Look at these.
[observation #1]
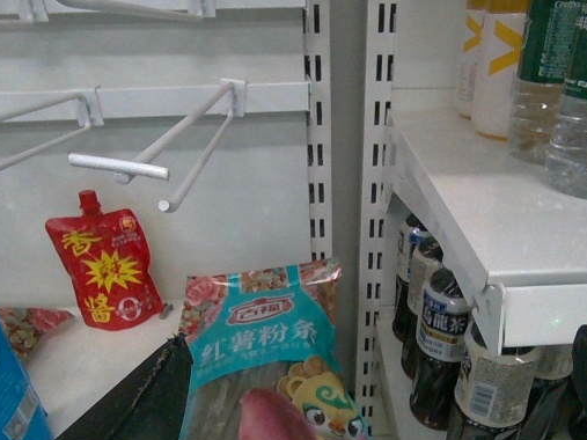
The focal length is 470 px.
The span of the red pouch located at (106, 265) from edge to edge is 96 mm.
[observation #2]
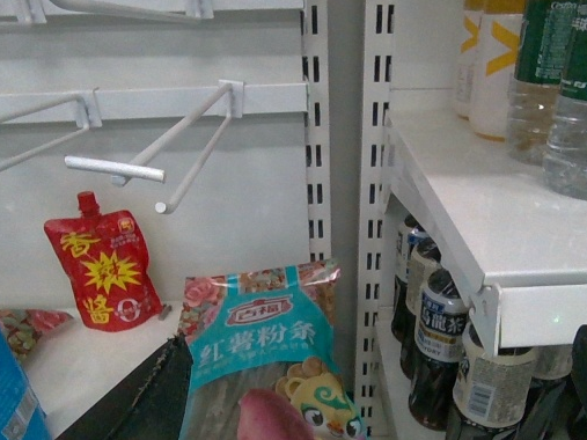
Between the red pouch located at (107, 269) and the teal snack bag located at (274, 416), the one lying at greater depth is the red pouch.
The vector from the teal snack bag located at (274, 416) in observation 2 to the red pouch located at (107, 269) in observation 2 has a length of 286 mm.
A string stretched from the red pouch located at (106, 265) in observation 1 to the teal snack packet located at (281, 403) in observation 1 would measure 281 mm.
